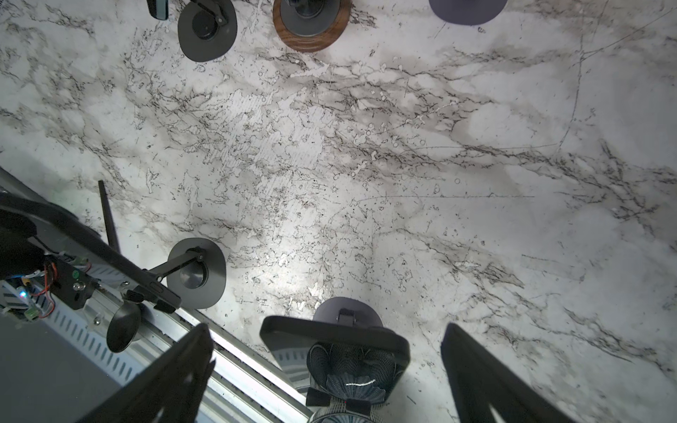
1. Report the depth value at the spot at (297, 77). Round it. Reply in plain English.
Depth: 11 in.
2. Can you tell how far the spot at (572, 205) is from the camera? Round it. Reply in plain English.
Around 9 in.
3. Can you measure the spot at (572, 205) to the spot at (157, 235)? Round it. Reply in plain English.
About 19 in apart.
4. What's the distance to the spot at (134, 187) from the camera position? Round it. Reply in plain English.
Roughly 13 in.
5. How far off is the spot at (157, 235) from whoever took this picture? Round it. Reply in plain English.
That's 12 in.
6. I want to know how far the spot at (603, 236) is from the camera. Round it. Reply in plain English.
It's about 9 in away.
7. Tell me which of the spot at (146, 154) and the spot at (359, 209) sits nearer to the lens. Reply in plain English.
The spot at (359, 209) is nearer the lens.
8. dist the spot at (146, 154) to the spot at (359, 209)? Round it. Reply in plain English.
Just about 12 in.
